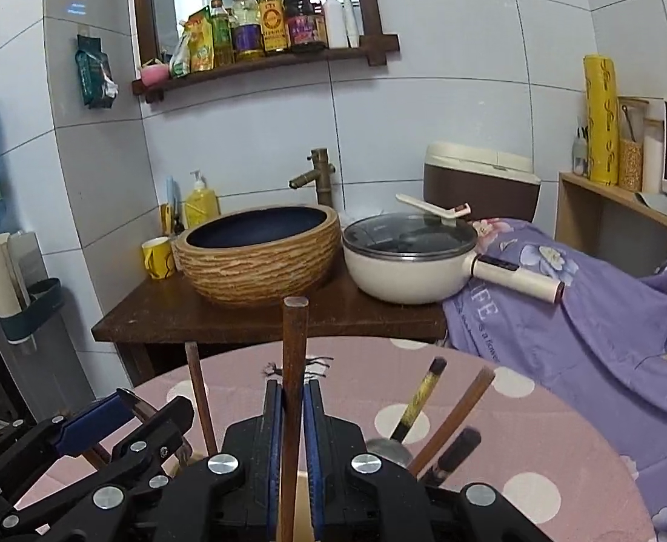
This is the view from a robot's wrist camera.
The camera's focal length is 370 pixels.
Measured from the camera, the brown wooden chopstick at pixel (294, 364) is 11.3 cm away.
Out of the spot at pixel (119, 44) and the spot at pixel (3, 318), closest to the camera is the spot at pixel (3, 318).
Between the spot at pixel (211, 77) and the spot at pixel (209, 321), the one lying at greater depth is the spot at pixel (211, 77).
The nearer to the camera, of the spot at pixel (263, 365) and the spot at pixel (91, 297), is the spot at pixel (263, 365).
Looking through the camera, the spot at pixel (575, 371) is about 54.3 cm away.
